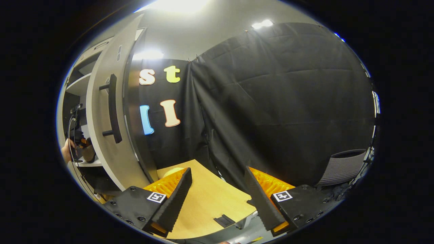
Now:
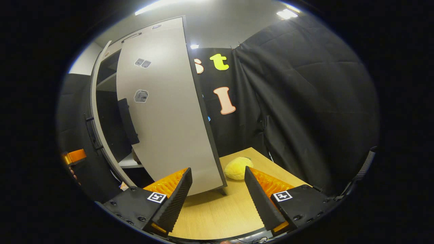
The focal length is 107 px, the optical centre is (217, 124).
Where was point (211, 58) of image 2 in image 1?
[164, 70]
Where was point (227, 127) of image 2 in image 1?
[171, 139]
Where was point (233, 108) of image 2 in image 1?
[178, 121]
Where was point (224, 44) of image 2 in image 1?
[183, 56]
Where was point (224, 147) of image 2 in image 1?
[167, 159]
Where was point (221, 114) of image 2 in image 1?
[166, 127]
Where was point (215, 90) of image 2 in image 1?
[161, 103]
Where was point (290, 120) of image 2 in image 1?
[231, 133]
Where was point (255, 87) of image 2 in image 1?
[201, 101]
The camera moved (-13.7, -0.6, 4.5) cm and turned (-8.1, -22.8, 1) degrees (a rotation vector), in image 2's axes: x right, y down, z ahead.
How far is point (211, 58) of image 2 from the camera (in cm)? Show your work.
Same point in image 1: (164, 70)
Lens distortion: too large to triangulate
Estimated depth ≈ 101.7 cm
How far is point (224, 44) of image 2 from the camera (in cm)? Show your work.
Same point in image 1: (183, 56)
Lens distortion: too large to triangulate
Estimated depth ≈ 109.9 cm
